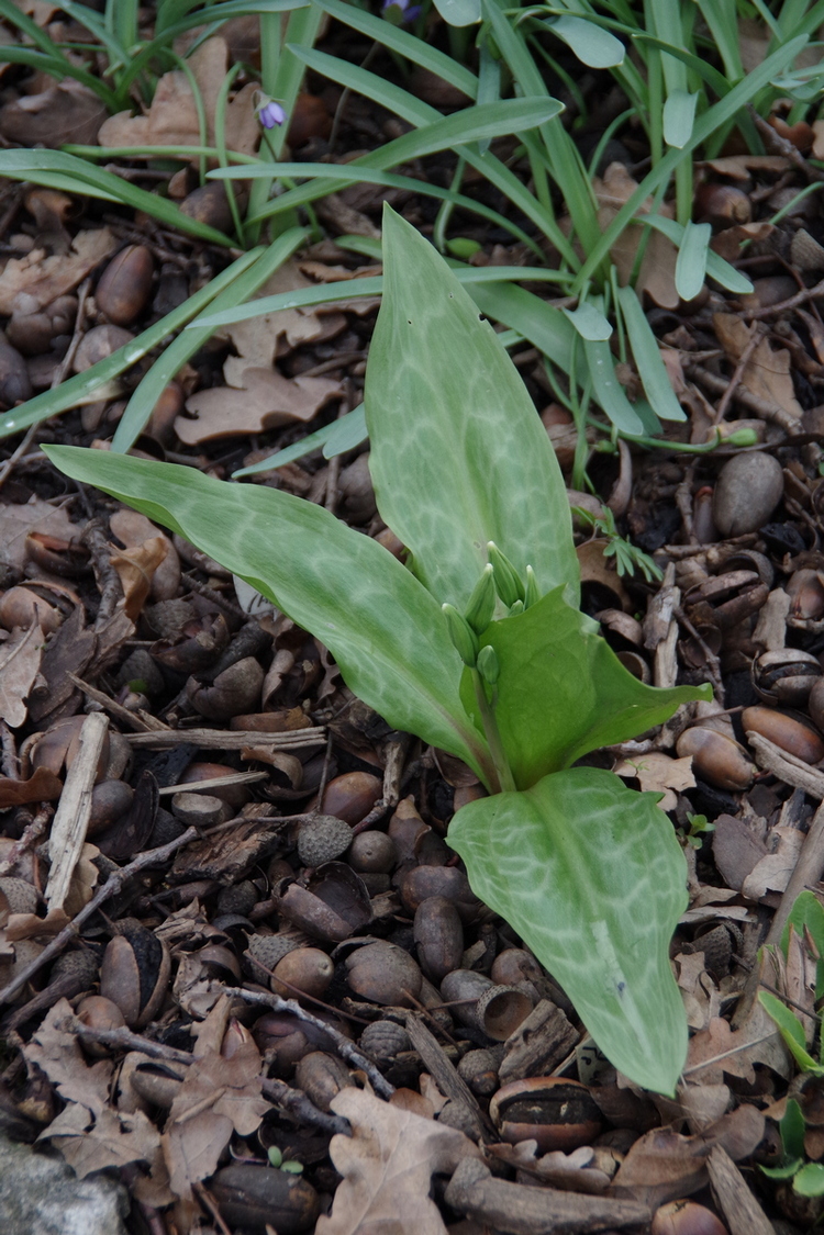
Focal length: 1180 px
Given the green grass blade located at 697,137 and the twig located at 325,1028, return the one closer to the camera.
The twig.
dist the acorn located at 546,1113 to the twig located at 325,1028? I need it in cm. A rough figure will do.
That's roughly 5 cm.
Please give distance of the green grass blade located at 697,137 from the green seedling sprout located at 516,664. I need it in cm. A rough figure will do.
Looks like 18 cm.
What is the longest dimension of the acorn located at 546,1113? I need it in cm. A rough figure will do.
around 2 cm
